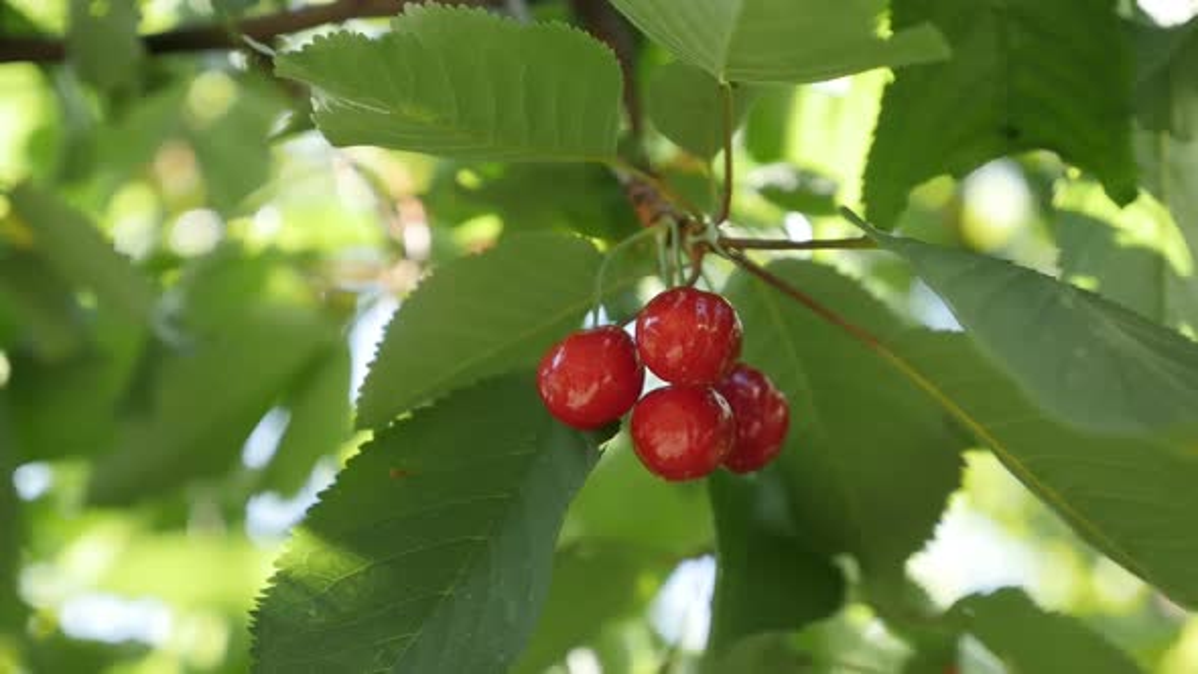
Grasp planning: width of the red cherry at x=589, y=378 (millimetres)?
20

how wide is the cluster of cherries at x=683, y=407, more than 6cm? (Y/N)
N

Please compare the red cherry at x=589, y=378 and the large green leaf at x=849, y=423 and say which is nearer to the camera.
red cherry

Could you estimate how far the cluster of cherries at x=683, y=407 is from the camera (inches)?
14.6

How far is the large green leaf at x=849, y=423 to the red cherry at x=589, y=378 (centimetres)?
8.6

